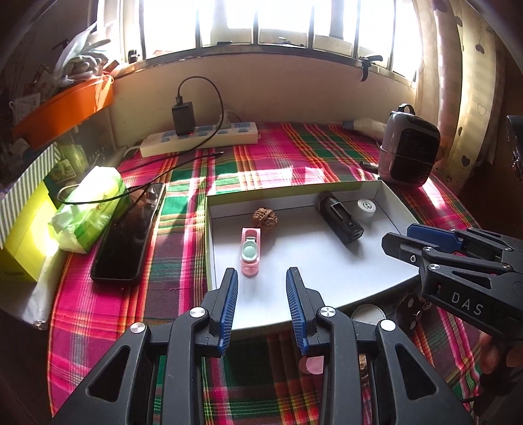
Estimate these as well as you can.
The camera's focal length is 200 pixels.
Which side edge of the image, left or right, would the phone reach first if pushed sideways along the shortest route out?
(a) left
(b) right

(a) left

If the image were rotated 180 degrees, which side of the pale green disc @ (251, 252) would the phone be on, right or left?
(a) left
(b) right

(b) right

With columns numbered from the left edge, is the column shift that would bring the white round cap @ (365, 209) to the centre positive or negative?
(a) negative
(b) positive

(a) negative

Suppose the robot spins its wrist half a turn around the camera's viewing axis. Would the white round cap @ (365, 209) then appear left or right of the brown walnut?
(a) right
(b) left

(b) left

